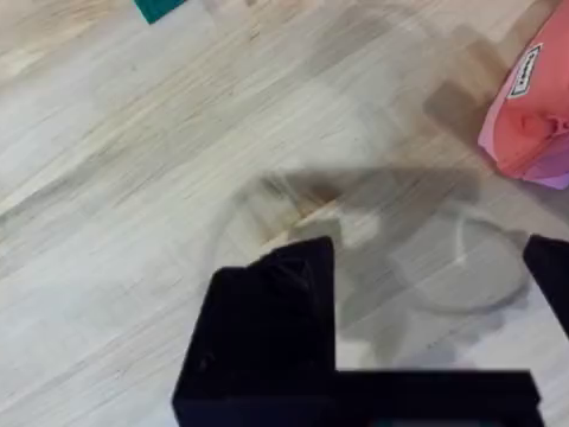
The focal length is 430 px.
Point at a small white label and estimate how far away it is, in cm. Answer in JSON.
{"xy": [520, 87], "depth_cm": 30.2}
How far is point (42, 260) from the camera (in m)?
0.36
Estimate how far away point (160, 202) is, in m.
0.35
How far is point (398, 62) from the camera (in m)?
0.34
